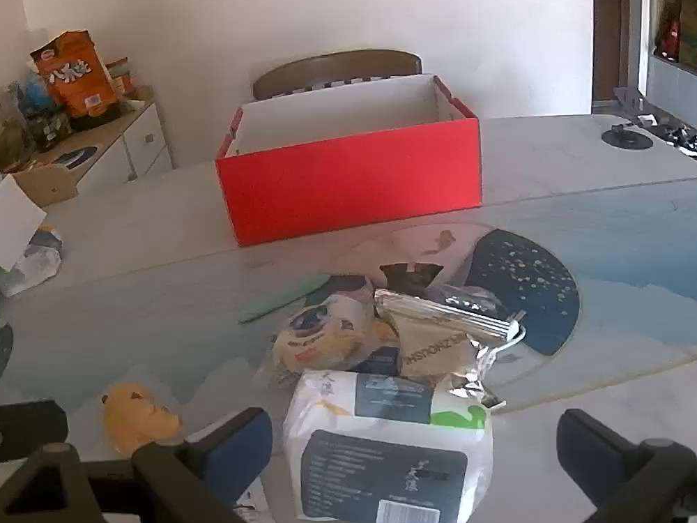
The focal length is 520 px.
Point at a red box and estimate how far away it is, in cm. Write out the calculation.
Position in the image: (387, 149)
Edges: (218, 178), (479, 134)
Apparent span = sqrt((479 - 218)^2 + (178 - 134)^2) = 265 px
Actual span: about 27.6 cm
Distance from the camera = focal length * actual span / apparent span = 520 * 27.6 / 265 = 54.2 cm
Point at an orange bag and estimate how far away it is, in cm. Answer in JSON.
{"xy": [70, 64], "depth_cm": 94.4}
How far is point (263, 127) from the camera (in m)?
0.674
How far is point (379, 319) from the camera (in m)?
0.360
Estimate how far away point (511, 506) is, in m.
0.287
